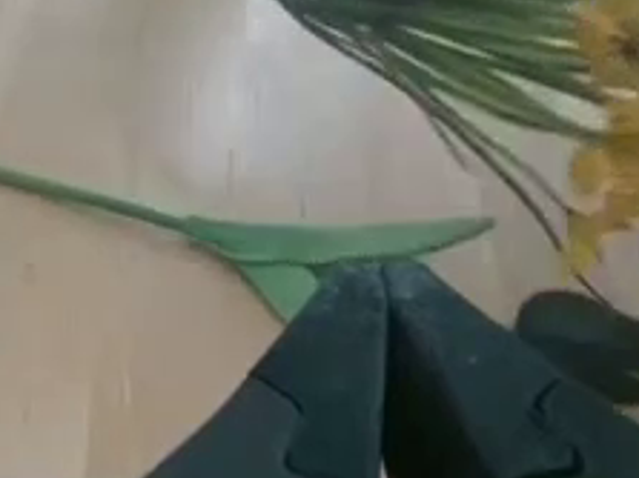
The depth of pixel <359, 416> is 2.8 inches.
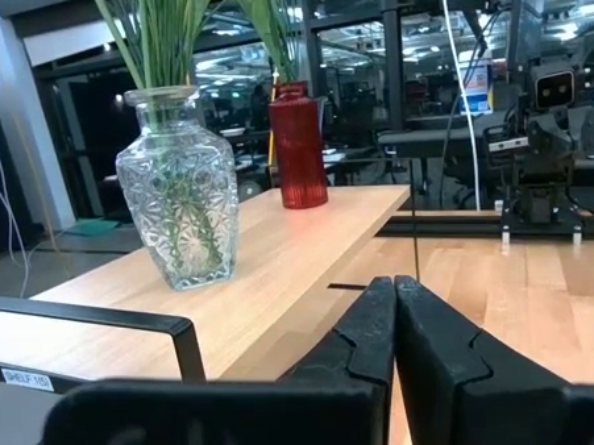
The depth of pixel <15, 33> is 152.2 inches.
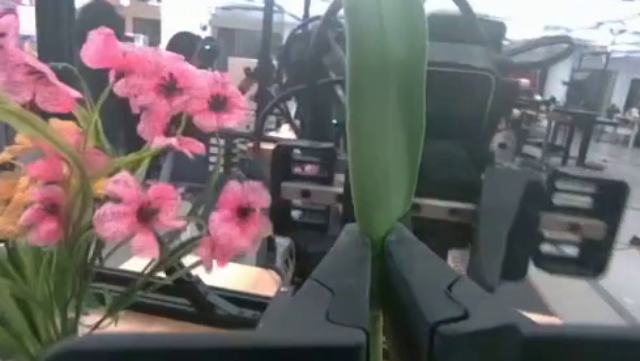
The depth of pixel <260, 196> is 9.0 inches.
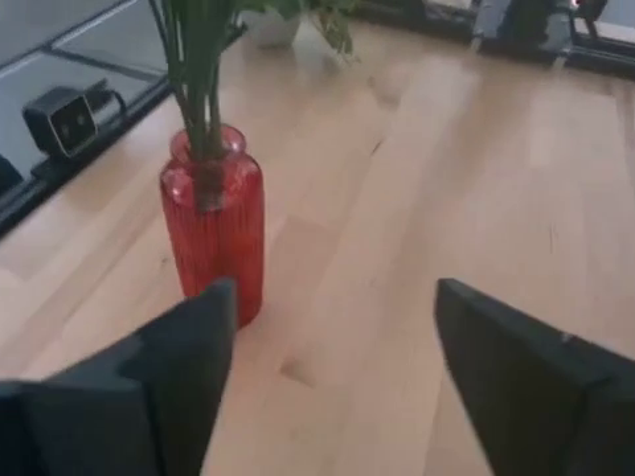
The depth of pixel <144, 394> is 2.3 inches.
